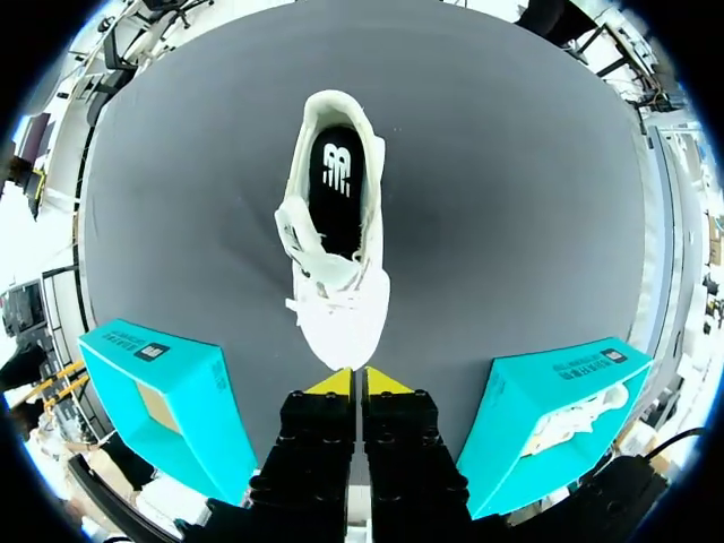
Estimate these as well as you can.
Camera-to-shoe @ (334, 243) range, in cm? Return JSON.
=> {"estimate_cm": 25.5}
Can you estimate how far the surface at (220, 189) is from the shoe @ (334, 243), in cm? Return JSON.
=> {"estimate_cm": 19.2}
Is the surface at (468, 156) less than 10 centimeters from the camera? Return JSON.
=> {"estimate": false}
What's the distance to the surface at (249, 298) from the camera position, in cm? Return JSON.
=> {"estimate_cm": 30.2}
